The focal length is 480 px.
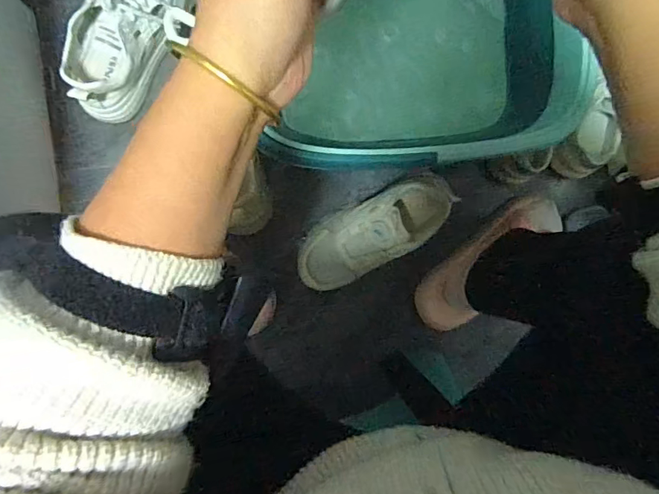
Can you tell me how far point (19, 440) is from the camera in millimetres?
199

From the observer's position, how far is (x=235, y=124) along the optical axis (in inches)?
8.58

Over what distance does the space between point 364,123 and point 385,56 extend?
101 mm

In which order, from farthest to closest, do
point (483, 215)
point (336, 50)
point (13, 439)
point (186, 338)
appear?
point (483, 215) → point (336, 50) → point (186, 338) → point (13, 439)

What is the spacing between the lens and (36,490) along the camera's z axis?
20.2 centimetres

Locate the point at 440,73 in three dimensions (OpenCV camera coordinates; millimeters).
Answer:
(164, -254, 679)

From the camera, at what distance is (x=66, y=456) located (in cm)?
20.1

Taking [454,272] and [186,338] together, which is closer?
[186,338]

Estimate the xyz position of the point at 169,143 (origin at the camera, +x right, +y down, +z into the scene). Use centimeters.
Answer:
(-6.7, -4.5, 21.1)

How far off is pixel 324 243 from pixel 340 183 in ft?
0.381

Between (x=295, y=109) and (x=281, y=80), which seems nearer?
(x=281, y=80)

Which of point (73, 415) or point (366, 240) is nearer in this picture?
point (73, 415)

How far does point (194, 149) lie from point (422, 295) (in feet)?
1.913

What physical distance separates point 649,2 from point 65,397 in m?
0.315

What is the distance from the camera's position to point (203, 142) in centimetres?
21.2

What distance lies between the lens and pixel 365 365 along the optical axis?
2.495 ft

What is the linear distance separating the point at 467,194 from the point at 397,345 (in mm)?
263

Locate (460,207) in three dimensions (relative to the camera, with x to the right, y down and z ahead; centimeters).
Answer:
(21.0, -6.5, 74.3)

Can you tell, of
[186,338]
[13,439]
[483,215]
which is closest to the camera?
[13,439]

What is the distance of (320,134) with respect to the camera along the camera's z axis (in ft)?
2.192

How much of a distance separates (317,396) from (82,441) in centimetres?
57.8

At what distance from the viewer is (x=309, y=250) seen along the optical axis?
696mm

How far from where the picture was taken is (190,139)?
21.0cm
